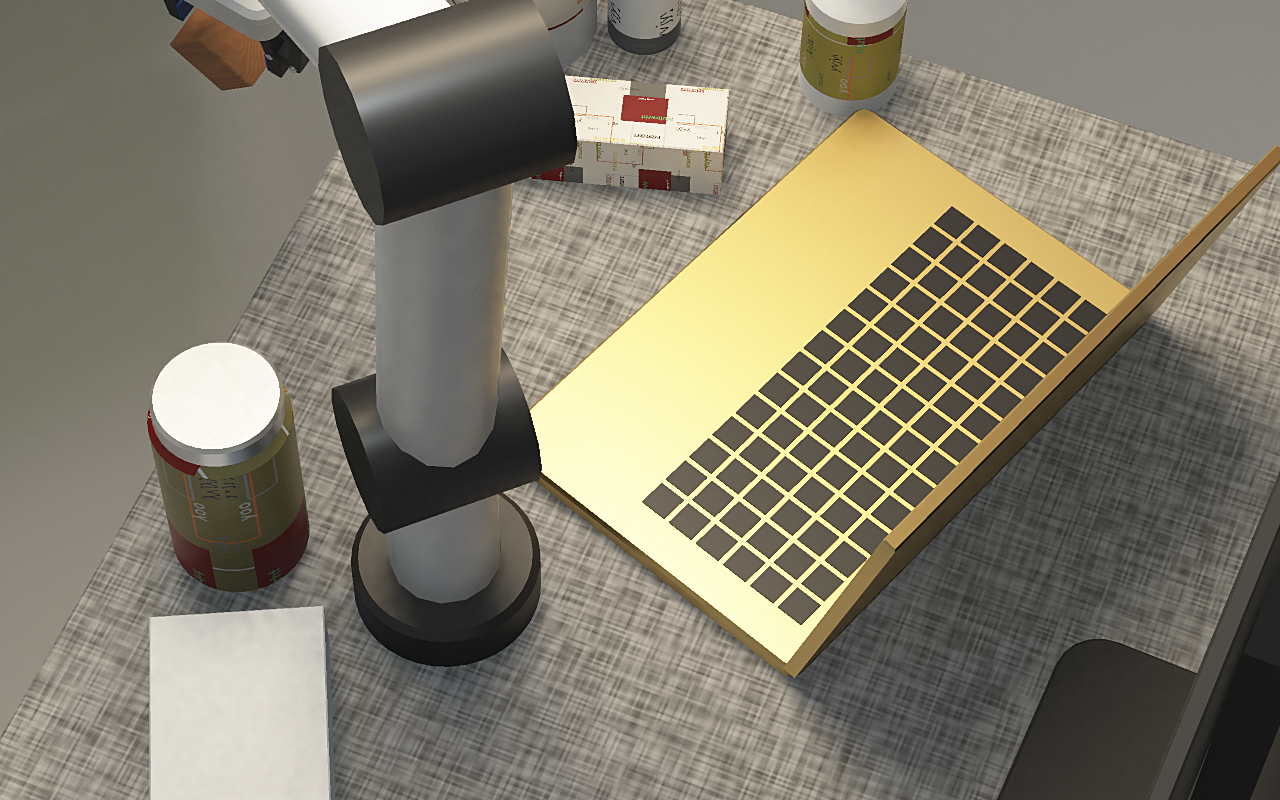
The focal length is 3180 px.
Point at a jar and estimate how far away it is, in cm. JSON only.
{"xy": [228, 466], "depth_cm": 156.7}
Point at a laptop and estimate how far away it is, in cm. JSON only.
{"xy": [837, 383], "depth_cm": 173.0}
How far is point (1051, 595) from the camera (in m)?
1.68
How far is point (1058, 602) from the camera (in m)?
1.67
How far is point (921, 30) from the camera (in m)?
2.88
